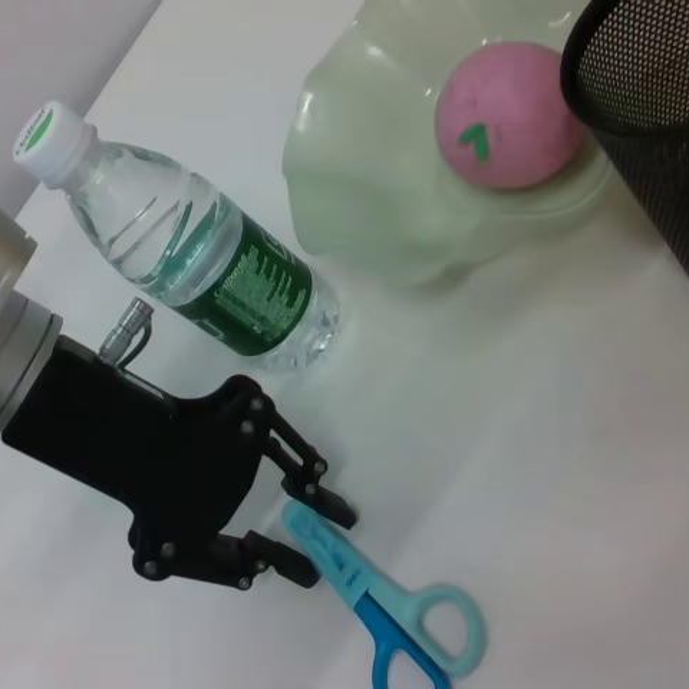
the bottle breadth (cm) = 5.8
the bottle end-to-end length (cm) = 17.8
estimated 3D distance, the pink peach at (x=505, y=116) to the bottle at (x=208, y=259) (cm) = 14.3
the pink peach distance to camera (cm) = 37.1
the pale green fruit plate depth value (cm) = 44.2
